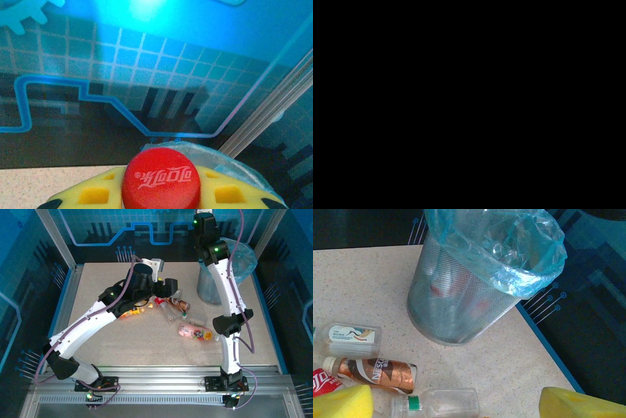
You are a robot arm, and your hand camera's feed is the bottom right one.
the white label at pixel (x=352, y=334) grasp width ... 27 millimeters
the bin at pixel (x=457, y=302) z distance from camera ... 407 millimeters
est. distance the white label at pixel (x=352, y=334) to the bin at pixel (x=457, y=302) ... 199 millimeters
